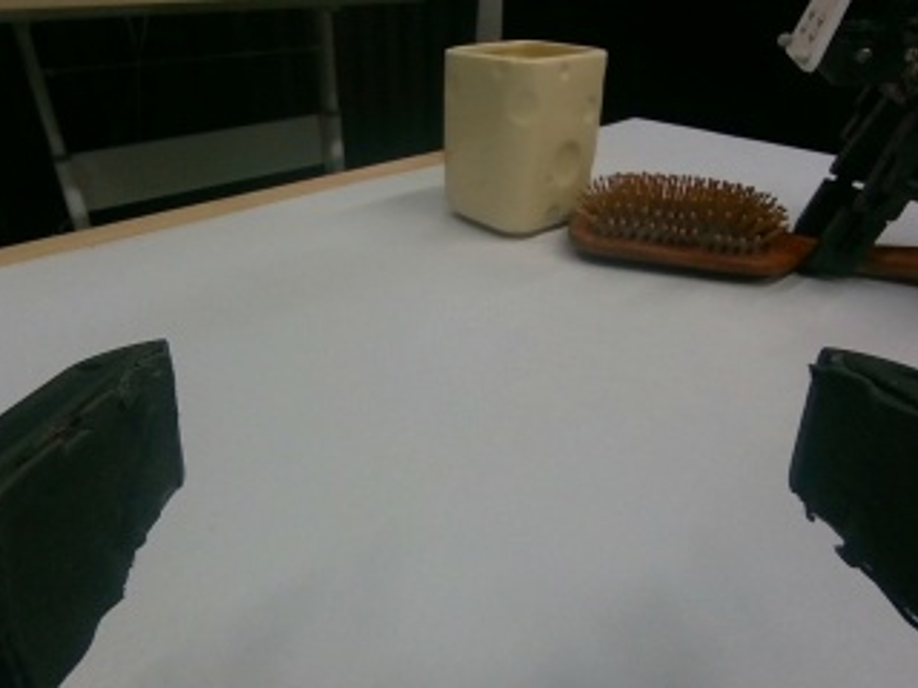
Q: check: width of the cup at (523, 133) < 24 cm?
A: yes
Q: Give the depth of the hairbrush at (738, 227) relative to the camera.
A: 35.5 cm
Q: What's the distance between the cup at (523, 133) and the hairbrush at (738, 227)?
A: 13.6 cm
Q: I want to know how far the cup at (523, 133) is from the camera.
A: 37.4 cm
